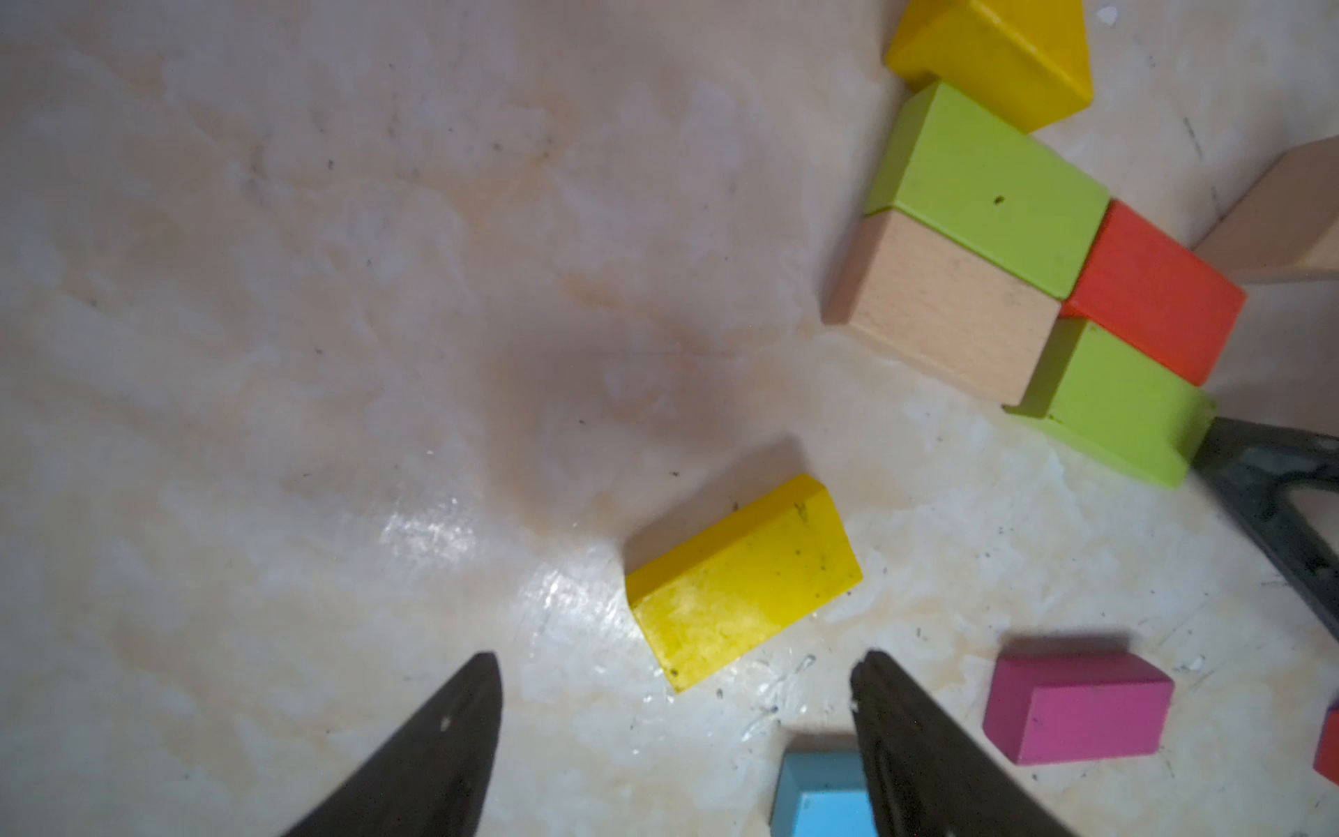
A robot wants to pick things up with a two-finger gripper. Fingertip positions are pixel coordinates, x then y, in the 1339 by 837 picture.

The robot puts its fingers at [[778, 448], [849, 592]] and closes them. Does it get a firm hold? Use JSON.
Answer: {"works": true}

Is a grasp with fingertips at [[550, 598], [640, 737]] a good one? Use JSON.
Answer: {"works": false, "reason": "misses"}

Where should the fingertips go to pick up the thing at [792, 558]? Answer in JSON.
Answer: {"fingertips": [[699, 490], [773, 645]]}

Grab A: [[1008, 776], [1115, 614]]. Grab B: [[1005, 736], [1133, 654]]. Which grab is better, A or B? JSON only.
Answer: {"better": "A", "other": "finger_hits_object"}

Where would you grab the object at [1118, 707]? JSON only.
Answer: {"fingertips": [[1052, 785], [1081, 600]]}

